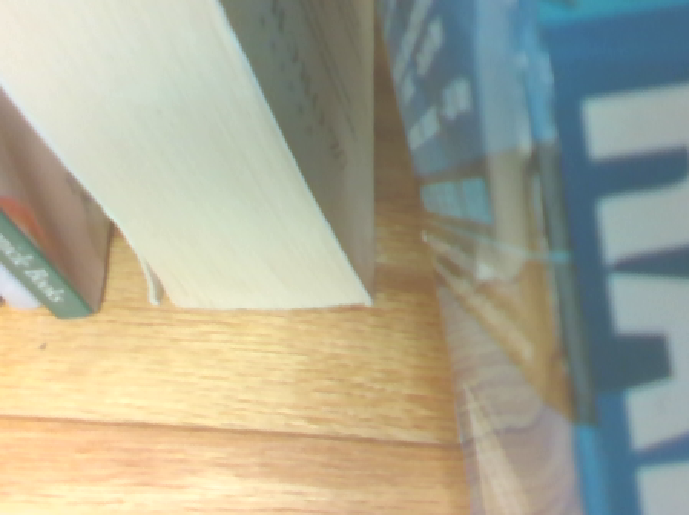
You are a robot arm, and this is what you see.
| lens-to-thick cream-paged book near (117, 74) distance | 5.2 inches |
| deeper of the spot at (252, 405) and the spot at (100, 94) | the spot at (252, 405) |
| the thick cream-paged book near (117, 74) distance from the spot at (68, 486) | 3.2 inches |
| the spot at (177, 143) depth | 5.7 inches |
